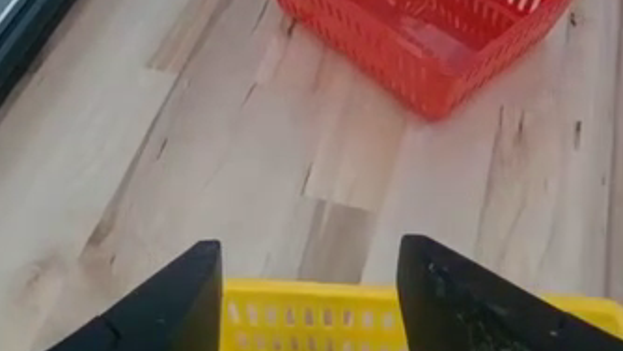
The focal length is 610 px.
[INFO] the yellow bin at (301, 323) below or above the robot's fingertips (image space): below
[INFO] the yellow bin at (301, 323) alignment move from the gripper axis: right: 0.4 cm and down: 7.8 cm
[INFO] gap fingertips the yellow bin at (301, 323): 12.3 cm
